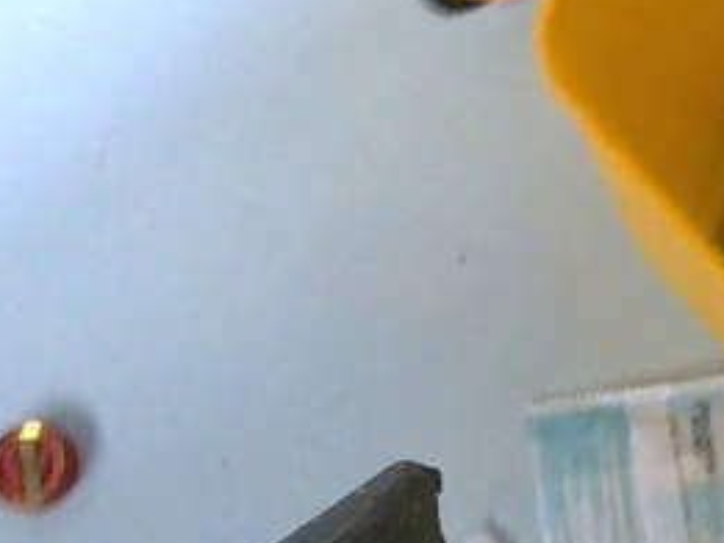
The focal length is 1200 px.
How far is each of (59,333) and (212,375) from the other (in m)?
0.052

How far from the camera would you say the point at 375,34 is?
0.397 m

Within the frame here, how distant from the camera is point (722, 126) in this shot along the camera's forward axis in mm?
333

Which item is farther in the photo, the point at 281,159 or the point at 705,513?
the point at 281,159

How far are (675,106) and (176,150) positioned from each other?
6.71 inches

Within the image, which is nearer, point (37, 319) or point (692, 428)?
point (692, 428)

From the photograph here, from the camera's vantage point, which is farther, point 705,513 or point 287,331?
point 287,331

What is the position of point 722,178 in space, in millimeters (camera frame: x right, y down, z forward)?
(103, -27, 335)

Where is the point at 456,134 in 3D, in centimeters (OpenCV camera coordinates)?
(3.1, -4.3, 37.9)

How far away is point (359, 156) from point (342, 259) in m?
0.033

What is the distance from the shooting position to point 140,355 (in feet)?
1.290

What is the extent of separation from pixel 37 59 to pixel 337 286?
0.430ft

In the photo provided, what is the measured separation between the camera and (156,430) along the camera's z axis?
0.385m

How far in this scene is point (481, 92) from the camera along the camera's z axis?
0.380 meters

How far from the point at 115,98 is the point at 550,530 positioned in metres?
0.200

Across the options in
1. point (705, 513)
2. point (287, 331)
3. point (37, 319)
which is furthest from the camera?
point (37, 319)

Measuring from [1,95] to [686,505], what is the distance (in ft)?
0.852

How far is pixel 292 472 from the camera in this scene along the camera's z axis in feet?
1.209

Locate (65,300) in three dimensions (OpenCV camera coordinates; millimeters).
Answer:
(-88, 10, 406)

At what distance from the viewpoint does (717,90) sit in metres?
0.321

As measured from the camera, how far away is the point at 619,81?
27.7cm

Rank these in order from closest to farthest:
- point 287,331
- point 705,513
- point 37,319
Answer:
point 705,513
point 287,331
point 37,319

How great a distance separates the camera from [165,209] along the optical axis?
40.4 cm
